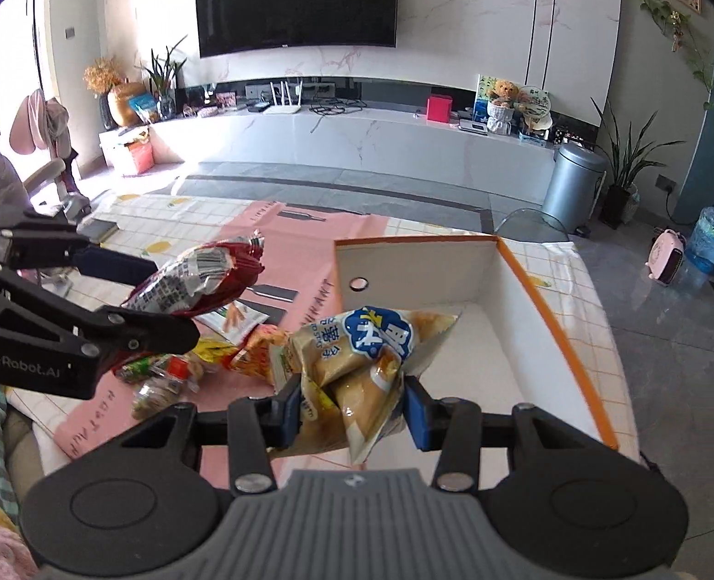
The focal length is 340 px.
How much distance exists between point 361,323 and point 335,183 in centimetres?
168.7

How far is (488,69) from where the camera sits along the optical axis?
1.47m

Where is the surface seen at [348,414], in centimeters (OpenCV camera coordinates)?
(-0.3, 4.5, 11.9)

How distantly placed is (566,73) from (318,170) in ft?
5.00

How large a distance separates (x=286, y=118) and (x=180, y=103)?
101.8 cm

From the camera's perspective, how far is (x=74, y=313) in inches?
3.54

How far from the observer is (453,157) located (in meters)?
1.64

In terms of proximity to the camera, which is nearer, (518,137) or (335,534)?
(335,534)

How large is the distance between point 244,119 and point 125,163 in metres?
0.99

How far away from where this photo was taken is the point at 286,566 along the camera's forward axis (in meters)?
0.04

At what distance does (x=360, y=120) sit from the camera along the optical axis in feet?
5.38

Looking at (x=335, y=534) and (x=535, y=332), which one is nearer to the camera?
(x=335, y=534)

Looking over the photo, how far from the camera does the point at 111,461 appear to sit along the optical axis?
0.167 feet

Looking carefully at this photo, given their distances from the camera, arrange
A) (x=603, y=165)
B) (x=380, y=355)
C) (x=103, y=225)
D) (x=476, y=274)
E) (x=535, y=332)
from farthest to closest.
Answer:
(x=603, y=165) → (x=103, y=225) → (x=476, y=274) → (x=535, y=332) → (x=380, y=355)

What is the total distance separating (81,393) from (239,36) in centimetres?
219.9

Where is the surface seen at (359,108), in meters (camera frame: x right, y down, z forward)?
(0.017, -1.036, 1.780)

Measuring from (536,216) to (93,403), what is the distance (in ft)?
6.04

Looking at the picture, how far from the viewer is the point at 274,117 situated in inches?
67.69

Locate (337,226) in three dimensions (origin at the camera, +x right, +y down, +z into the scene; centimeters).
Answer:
(-3.7, -11.7, 63.3)

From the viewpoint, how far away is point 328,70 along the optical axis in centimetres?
170.0

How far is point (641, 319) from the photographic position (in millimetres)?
1054

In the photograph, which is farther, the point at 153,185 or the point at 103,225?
the point at 153,185

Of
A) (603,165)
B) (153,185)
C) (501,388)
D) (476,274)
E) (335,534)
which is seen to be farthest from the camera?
(153,185)
